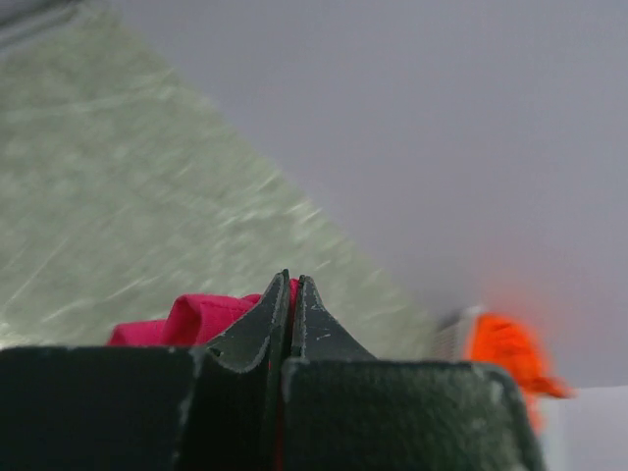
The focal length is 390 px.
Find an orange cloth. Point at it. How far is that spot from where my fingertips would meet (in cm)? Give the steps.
Where the fingertips would meet: pixel (297, 283), depth ≈ 14.9 cm
Orange cloth: pixel (502, 342), depth ≈ 71.0 cm
Ahead = object depth - fingertip depth = 71.0 - 14.9 = 56.1 cm
Right of the fingertips ≈ 36.0 cm
Down from the fingertips ≈ 17.8 cm
Straight-line distance = √(ahead² + right² + down²) = √(56.1² + 36.0² + 17.8²) = 69.0 cm
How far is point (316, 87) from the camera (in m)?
0.546
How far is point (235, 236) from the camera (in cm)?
56.5
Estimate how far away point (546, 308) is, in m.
0.702
